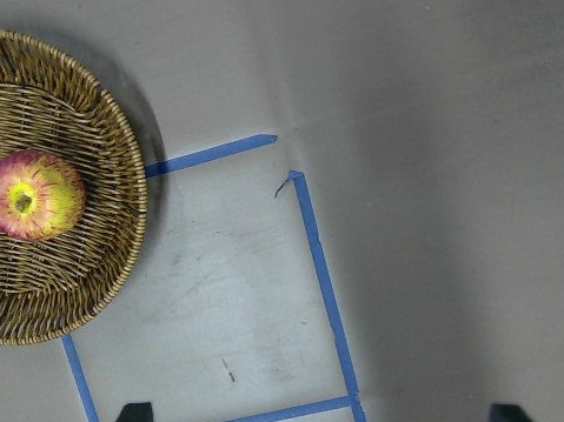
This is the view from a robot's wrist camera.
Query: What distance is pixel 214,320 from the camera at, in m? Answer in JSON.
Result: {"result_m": 0.441}
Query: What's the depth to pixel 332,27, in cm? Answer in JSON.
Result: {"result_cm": 40.7}
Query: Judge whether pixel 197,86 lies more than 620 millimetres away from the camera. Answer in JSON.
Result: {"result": false}
